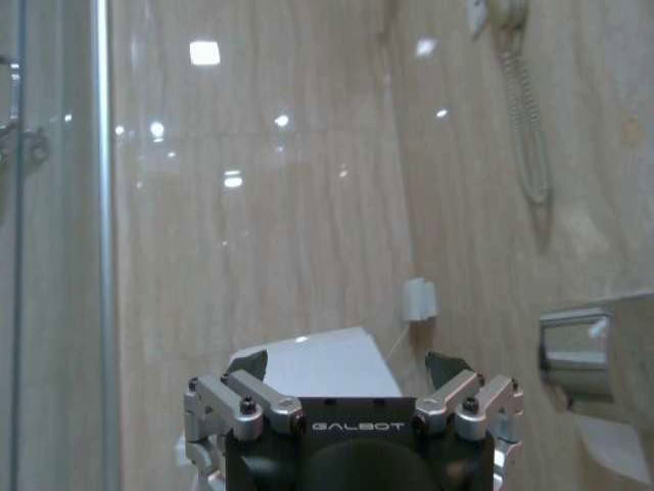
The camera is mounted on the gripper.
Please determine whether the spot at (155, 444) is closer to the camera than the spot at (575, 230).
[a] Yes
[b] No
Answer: b
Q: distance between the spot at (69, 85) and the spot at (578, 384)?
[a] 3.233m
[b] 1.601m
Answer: b
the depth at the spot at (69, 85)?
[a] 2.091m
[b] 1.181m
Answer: b
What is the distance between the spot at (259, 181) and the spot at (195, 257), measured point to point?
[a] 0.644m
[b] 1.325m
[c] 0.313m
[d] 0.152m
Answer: c
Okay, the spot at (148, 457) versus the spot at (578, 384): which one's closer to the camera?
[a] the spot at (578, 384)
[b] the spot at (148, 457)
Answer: a
